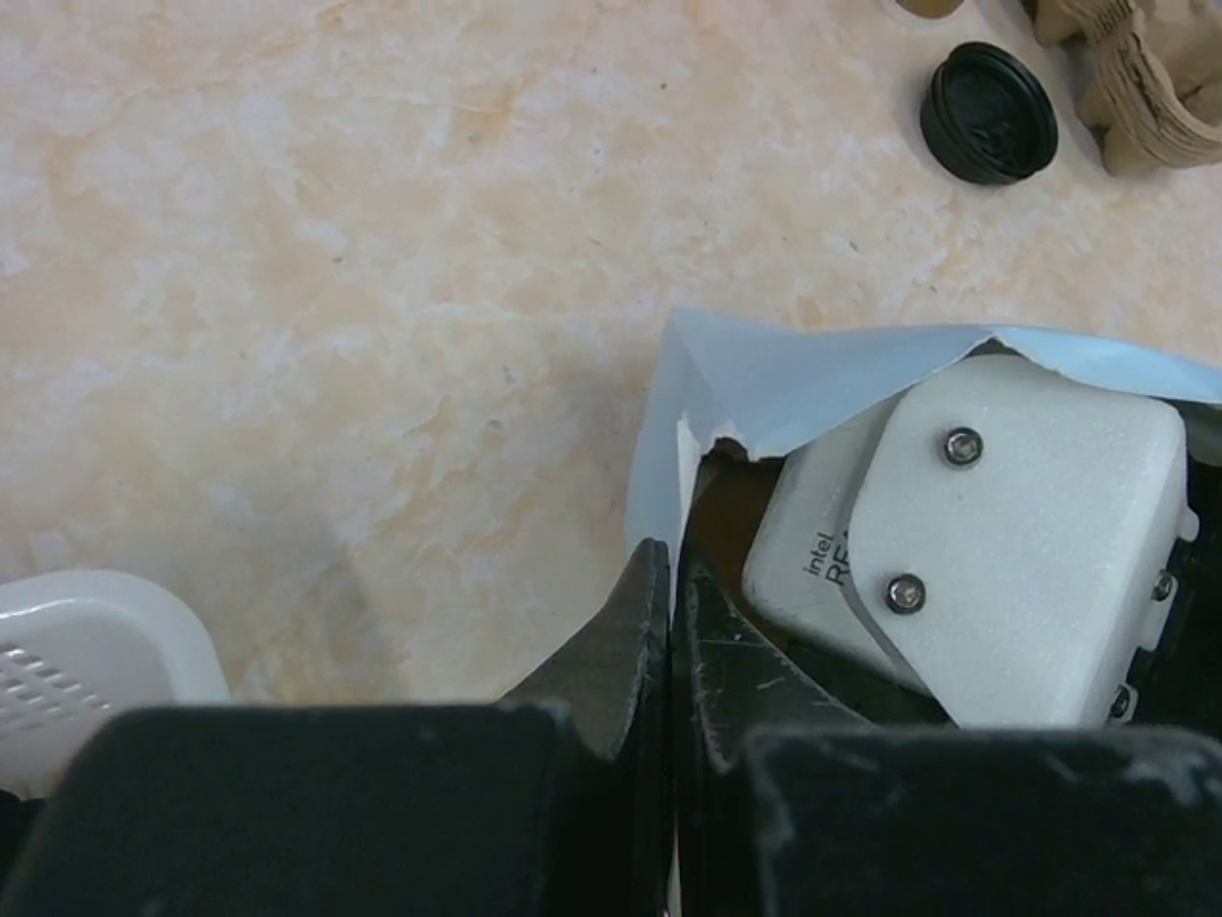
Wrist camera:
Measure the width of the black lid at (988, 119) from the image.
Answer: Just about 9.2 centimetres.
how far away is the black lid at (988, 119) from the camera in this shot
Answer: About 52.7 centimetres.
